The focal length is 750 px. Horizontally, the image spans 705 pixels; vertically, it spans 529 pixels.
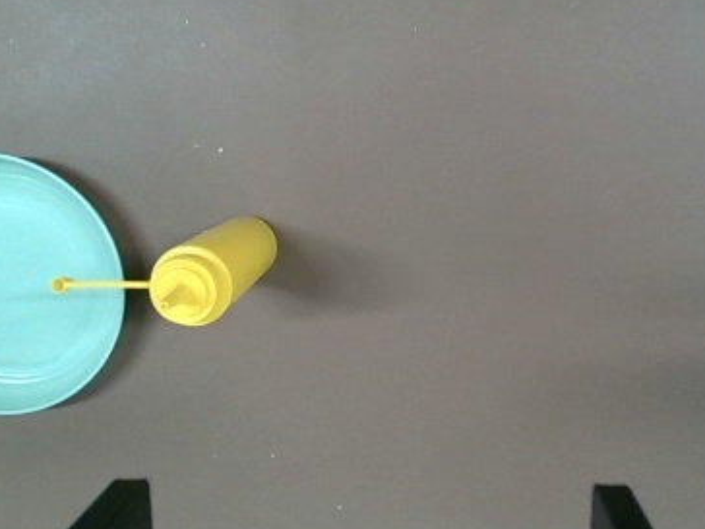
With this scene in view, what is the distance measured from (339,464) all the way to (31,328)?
0.852ft

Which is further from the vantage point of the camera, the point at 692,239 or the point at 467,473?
the point at 467,473

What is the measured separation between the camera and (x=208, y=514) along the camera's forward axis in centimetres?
62.5

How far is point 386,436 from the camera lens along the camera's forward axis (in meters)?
0.594

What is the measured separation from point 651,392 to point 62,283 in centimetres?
44.9

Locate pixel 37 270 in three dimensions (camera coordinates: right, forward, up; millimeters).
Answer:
(-238, 595, -4)

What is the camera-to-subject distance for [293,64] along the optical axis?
54.8 centimetres

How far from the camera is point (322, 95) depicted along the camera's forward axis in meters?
0.550

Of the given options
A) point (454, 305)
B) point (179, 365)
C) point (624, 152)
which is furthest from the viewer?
point (179, 365)

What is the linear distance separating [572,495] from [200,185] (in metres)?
0.375

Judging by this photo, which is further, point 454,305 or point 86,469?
point 86,469

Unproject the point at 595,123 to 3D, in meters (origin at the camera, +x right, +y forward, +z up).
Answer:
(0.177, 0.528, 0.103)

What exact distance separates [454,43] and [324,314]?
0.225 metres

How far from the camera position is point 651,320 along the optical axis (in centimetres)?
55.1

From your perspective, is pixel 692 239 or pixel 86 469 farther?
pixel 86 469

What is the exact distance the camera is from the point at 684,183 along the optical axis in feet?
1.735

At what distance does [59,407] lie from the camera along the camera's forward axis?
62.2 centimetres

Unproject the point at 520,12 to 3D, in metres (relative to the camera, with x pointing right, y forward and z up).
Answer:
(0.120, 0.521, 0.181)

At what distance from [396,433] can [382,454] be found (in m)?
0.021

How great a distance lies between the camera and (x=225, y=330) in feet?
1.947

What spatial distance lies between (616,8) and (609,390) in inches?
11.24

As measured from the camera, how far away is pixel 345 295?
0.576m

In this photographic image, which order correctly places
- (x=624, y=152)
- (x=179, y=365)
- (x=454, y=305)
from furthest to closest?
1. (x=179, y=365)
2. (x=454, y=305)
3. (x=624, y=152)
